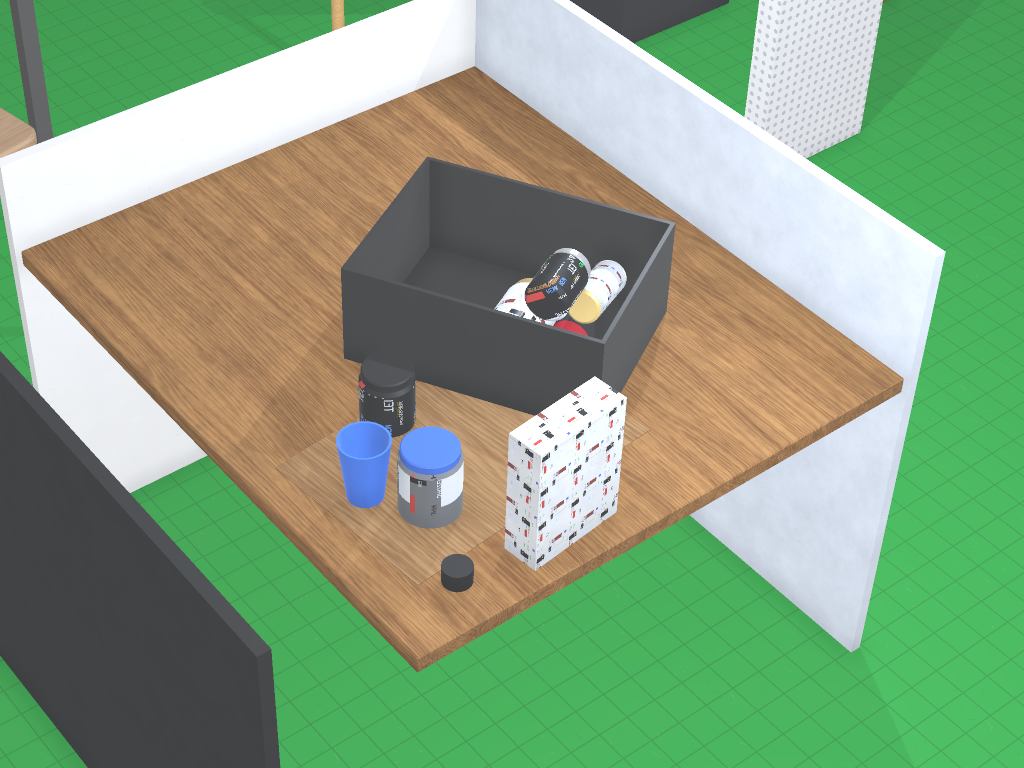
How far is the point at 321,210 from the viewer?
325.9 centimetres

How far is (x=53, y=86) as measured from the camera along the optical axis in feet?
15.022

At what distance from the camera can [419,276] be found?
10.283 ft

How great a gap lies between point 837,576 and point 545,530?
855mm

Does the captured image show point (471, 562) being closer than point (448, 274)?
Yes

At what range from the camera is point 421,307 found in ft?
9.393

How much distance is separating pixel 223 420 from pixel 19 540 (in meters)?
0.358

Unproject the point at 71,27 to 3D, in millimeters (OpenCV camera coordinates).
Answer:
(-1036, -838, 4764)

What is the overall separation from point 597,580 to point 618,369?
70.4 cm

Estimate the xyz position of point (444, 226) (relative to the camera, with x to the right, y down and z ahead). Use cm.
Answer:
(-10.5, -24.5, 315.2)

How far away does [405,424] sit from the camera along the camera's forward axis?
112.37 inches

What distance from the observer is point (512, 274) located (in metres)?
3.144

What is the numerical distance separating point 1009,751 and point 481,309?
3.839ft

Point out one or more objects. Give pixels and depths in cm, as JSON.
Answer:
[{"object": "box", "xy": [564, 472], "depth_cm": 260.8}, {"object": "can", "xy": [598, 291], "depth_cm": 293.3}]

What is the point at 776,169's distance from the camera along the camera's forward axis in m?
3.034

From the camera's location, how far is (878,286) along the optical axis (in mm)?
2956

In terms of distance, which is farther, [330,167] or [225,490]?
[225,490]

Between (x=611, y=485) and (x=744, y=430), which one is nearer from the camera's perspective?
(x=611, y=485)
